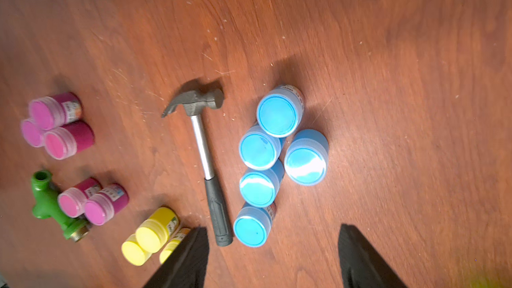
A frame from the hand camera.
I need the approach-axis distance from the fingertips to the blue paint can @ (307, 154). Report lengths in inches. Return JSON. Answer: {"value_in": 3.0}
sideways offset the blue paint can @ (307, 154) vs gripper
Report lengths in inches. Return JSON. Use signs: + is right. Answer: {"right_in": 0.9}
